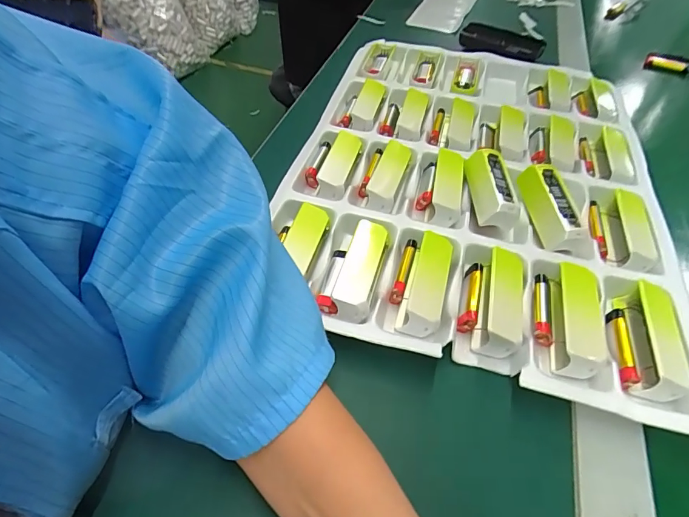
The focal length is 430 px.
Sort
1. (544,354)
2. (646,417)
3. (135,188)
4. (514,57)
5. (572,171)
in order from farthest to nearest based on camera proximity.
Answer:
(514,57) → (572,171) → (544,354) → (646,417) → (135,188)

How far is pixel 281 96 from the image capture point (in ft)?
4.079

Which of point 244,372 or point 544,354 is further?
point 544,354

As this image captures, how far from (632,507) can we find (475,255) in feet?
0.578

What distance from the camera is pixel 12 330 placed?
0.533 ft

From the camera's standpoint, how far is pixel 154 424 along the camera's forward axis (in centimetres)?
21.5

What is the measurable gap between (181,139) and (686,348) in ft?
1.079

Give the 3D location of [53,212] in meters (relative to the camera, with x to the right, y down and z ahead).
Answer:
(-0.119, -0.019, 0.169)

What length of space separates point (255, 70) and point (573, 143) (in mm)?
2278

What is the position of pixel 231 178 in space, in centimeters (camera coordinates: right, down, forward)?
(-6.2, -4.4, 23.3)

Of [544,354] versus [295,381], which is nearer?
[295,381]

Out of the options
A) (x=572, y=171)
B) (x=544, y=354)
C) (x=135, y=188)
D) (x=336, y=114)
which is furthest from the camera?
(x=336, y=114)

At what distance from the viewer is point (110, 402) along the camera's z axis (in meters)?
0.216

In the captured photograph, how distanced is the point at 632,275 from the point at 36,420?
0.372 meters

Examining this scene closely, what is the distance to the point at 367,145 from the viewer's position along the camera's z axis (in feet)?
1.353

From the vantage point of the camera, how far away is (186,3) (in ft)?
7.583

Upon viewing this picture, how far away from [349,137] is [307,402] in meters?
0.288

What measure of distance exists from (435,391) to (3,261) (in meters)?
0.241

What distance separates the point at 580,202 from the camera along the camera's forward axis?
0.387 m

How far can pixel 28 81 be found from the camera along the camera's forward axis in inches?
6.63

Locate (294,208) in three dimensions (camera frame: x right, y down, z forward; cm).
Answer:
(-4.3, -4.2, 35.9)

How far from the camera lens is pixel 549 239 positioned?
353 millimetres

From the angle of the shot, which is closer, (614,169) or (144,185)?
(144,185)
